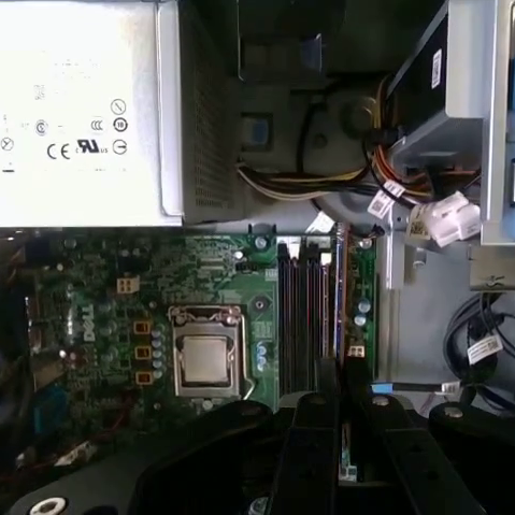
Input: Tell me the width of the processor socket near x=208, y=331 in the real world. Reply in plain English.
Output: Looks like 4.8 centimeters.
